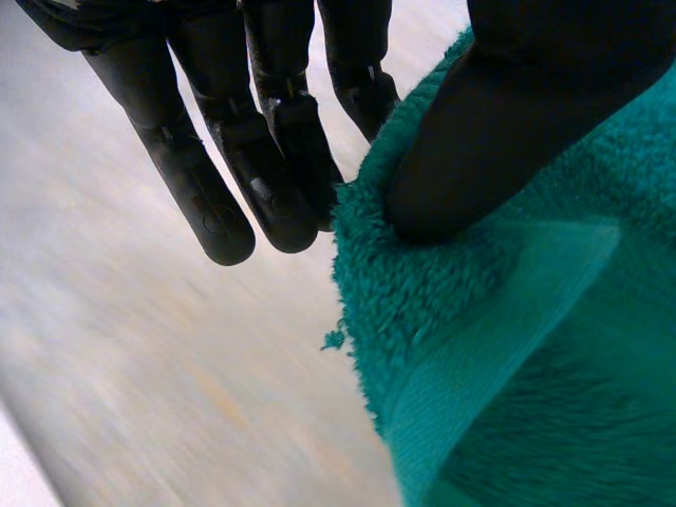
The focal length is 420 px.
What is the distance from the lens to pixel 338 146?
64.5 centimetres

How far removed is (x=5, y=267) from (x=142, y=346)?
324 mm

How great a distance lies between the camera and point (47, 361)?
1.985 ft

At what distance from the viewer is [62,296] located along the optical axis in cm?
64.6

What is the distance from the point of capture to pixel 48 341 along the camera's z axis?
2.029 feet

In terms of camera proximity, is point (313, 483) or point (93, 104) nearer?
point (313, 483)

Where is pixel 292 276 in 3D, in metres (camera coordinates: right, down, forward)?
(-0.065, 0.027, 0.576)

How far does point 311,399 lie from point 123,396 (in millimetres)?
266

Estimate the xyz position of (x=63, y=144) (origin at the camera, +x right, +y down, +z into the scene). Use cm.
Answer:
(-52.2, -21.5, 78.0)

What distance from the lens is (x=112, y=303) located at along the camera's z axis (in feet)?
2.04

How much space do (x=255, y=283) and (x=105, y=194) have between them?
0.34m

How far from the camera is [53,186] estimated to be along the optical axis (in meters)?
0.74

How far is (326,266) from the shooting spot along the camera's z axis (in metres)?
0.57

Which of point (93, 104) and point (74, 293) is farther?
point (93, 104)

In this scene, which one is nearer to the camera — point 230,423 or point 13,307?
point 230,423

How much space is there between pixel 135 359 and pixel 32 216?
36.9 centimetres

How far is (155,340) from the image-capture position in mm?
582

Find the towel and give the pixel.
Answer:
[506, 359]
